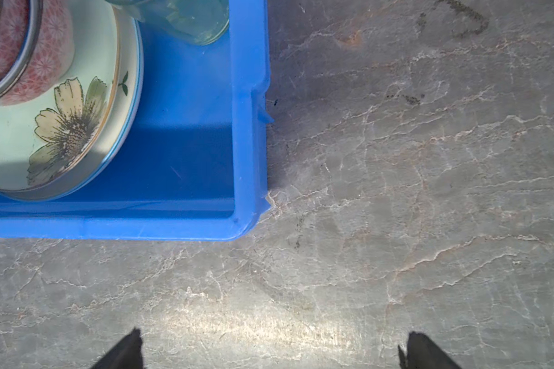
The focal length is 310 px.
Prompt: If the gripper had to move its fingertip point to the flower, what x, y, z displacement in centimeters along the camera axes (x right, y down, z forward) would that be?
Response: (-17.2, -9.1, 16.3)

